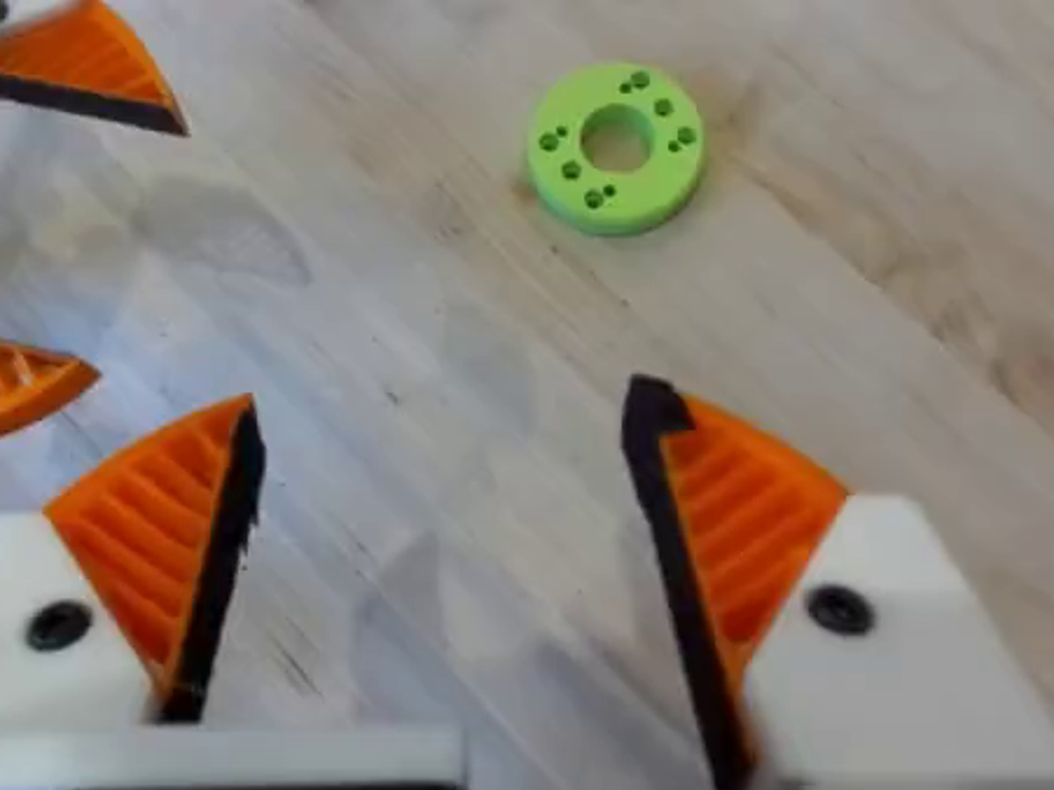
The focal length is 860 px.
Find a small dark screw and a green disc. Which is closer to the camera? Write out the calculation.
Small dark screw: pixel (833, 608), depth ≈ 12.9 cm
Green disc: pixel (627, 94), depth ≈ 43.5 cm
Depths: 12.9 < 43.5
Answer: small dark screw
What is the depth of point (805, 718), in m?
0.111
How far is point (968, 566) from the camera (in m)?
0.396
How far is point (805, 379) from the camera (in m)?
0.419
